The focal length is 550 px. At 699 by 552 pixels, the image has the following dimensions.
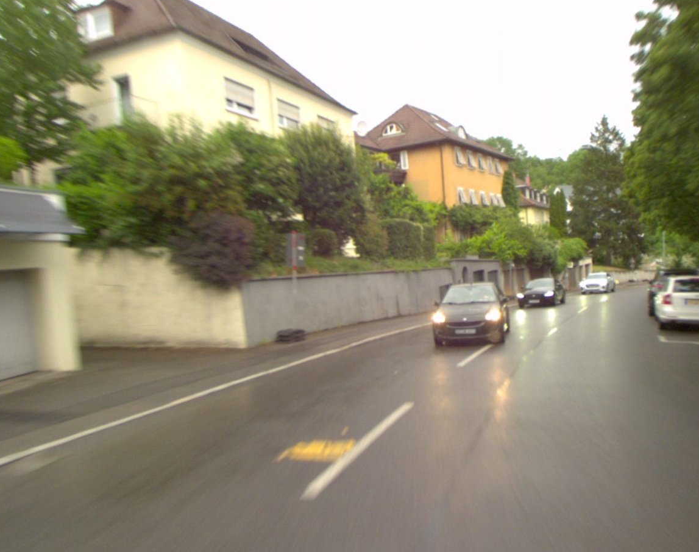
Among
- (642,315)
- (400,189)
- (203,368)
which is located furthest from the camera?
(400,189)

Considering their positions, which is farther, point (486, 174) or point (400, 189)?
point (486, 174)

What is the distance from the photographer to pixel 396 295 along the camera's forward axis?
2284cm

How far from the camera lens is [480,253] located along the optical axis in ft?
124

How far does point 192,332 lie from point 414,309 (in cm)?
1193

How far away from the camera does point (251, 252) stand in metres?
14.7

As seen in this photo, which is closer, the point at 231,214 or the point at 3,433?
the point at 3,433

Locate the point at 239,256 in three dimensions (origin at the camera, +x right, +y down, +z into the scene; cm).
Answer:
(-263, -47, 1409)

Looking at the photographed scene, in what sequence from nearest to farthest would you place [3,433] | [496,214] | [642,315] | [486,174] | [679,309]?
1. [3,433]
2. [679,309]
3. [642,315]
4. [496,214]
5. [486,174]

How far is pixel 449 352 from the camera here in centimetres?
1234

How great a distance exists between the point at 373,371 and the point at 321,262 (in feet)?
28.0

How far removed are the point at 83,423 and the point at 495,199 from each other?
4608 centimetres

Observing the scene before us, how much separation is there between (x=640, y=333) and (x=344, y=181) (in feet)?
33.5

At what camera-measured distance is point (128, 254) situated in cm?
1515

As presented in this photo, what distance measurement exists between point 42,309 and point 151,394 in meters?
3.33

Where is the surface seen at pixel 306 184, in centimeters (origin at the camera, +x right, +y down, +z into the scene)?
(-129, -295, 1834)

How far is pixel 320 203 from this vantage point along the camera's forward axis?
1862cm

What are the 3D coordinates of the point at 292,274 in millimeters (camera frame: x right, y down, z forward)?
(-1593, -39, 16868)

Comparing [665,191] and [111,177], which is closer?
[111,177]

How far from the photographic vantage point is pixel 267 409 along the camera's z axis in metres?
8.06

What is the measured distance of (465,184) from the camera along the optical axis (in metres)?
44.8

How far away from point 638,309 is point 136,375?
1824 centimetres

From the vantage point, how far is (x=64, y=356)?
11581 mm
